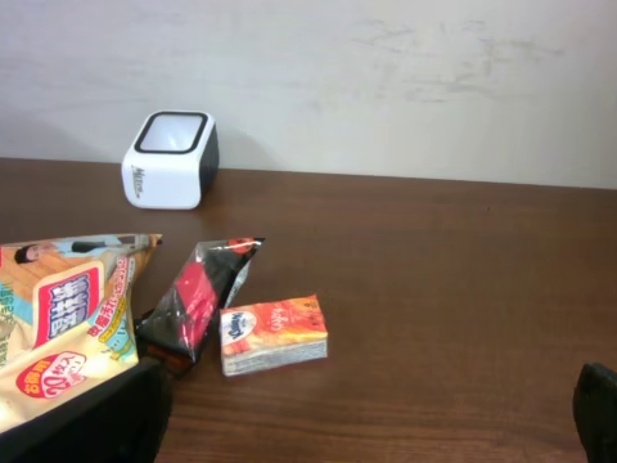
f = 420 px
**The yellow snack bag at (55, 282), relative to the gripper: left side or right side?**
Left.

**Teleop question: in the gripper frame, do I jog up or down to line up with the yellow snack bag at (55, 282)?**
Down.

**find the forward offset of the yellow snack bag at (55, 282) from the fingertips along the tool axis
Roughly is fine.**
19 centimeters.

